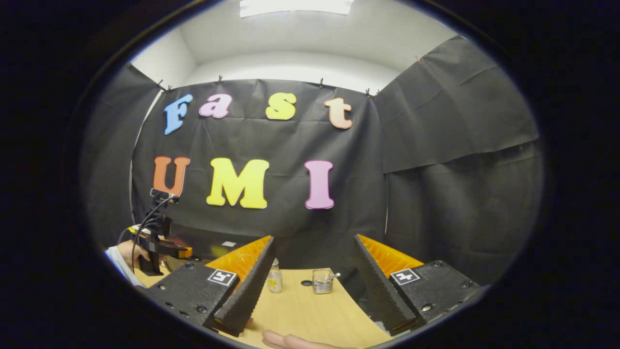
Where along the depth axis is the spot at pixel (317, 233), counting from the camera? Answer: 0.861 m.
Distance, the spot at pixel (277, 70) to the spot at pixel (286, 275)? Answer: 1.752 m.
I need the actual distance from the spot at pixel (400, 115) to the spot at pixel (255, 178), not the on-screen one. Answer: 1.021 m.
Which lies at the greater depth: the spot at pixel (400, 115) or the spot at pixel (277, 70)? Answer: The spot at pixel (277, 70).
Let me know the depth of the spot at pixel (194, 240). Answer: 0.645 m.
